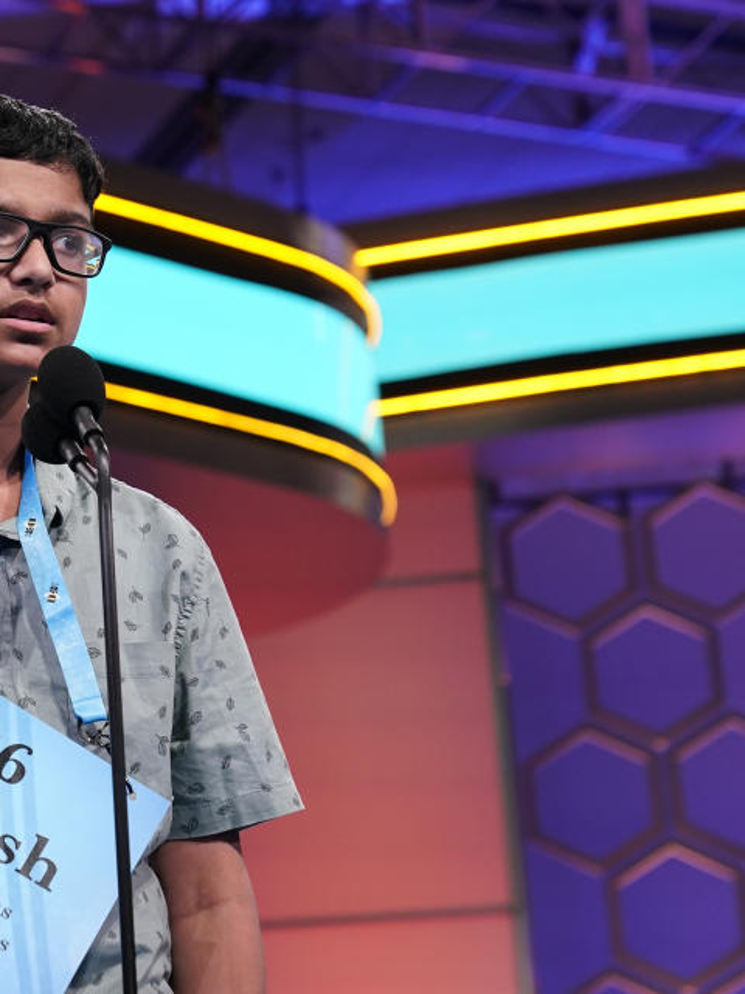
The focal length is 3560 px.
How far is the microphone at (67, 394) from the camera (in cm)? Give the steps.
Edges: (78, 347), (45, 458)
Physical size across the view ≈ 9.1 cm
Apparent size = sqrt((78 - 45)^2 + (458 - 347)^2) = 116 px
Depth = focal length * physical size / apparent size = 3560 * 9.1 / 116 = 279.3 cm
